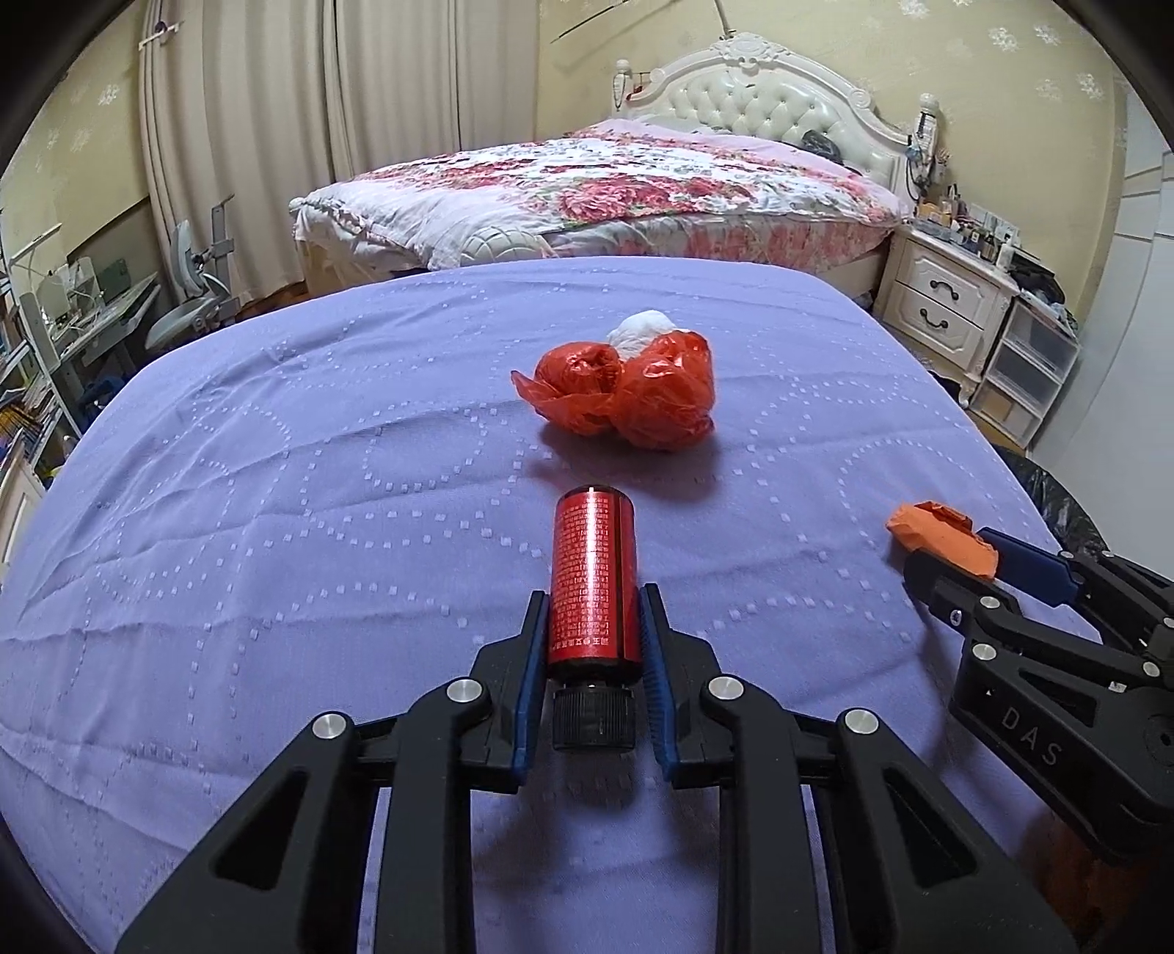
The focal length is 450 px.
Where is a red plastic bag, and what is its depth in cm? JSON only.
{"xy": [658, 395], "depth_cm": 15.6}
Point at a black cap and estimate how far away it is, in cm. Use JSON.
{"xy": [593, 713], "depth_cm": 9.3}
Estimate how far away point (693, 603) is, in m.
0.141
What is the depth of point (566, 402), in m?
0.166
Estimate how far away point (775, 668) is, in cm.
12.4
